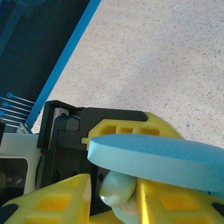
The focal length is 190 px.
the light teal earbud at (117, 189) distance to camera = 3.3 in
depth diff the spot at (18, 18) - the spot at (148, 91) = 5.2 in
camera-to-spot at (118, 127) distance = 4.3 in
